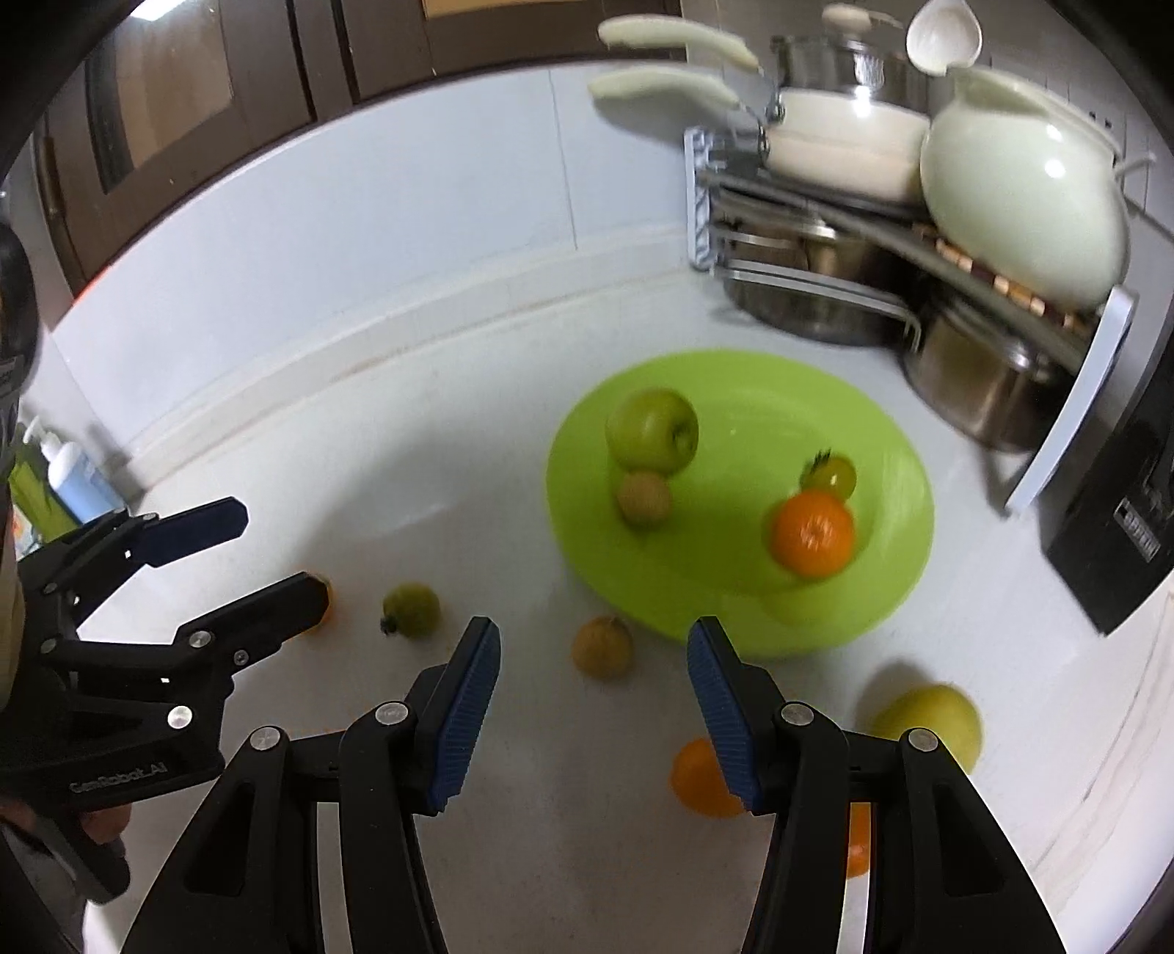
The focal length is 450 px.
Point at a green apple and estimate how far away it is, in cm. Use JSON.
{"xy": [650, 432], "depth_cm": 22.4}
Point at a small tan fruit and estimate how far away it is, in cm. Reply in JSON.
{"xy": [601, 650], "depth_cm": 17.6}
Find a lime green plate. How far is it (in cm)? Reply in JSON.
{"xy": [768, 412], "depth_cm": 28.0}
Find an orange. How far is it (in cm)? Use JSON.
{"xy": [813, 534], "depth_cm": 18.2}
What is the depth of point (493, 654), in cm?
11.2
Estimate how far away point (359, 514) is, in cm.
27.0
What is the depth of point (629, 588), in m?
0.198
